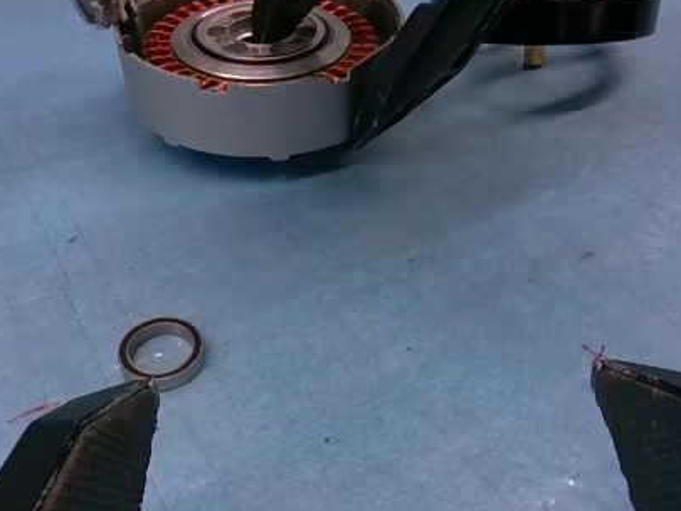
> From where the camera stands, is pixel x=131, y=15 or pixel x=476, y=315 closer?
pixel x=476, y=315
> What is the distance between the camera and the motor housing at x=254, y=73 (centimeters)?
21.3
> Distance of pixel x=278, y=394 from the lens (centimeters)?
15.8
